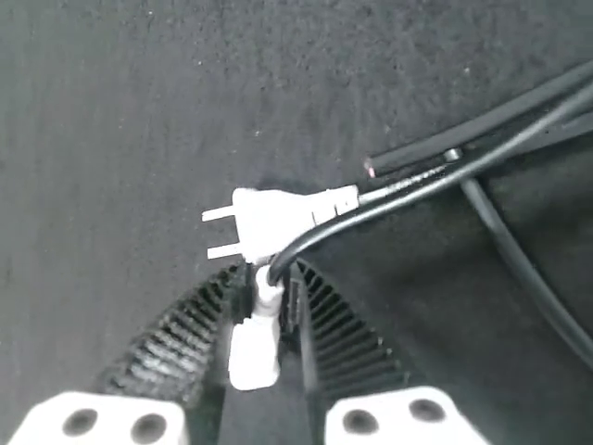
<question>whats closer to the camera the spot at (79, 308) or the white plug at (252, 357)
A) the white plug at (252, 357)
B) the spot at (79, 308)</question>
<answer>A</answer>
<question>whats closer to the camera the spot at (248, 181) or the spot at (202, 364)
A) the spot at (202, 364)
B) the spot at (248, 181)</question>
<answer>A</answer>
<question>Tell me the distance between the camera and the spot at (494, 399).
A) 4.5 in
B) 6.9 in</question>
<answer>A</answer>
<question>So how far away from us is the spot at (190, 301) in this picture?
A) 9.1 in
B) 4.3 in
C) 2.0 in
D) 19.2 in</question>
<answer>B</answer>
<question>How far is the spot at (573, 273) from me, looking through this camera?
A) 1.8 in
B) 4.1 in
C) 1.2 in
D) 2.7 in</question>
<answer>B</answer>
<question>Can you tell how far the spot at (383, 57) is from the camera?
A) 4.8 in
B) 2.4 in</question>
<answer>A</answer>
<question>How far is the spot at (190, 301) to the white plug at (252, 357)?
A) 1.2 in
B) 0.7 in</question>
<answer>A</answer>
